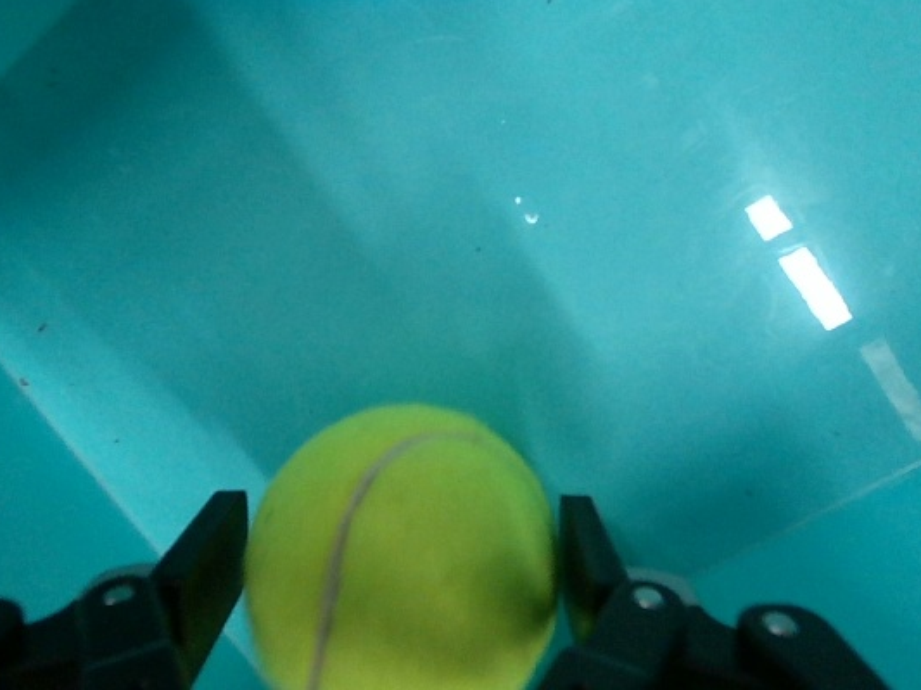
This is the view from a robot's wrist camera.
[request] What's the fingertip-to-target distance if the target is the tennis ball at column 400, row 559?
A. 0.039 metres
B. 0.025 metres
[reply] A
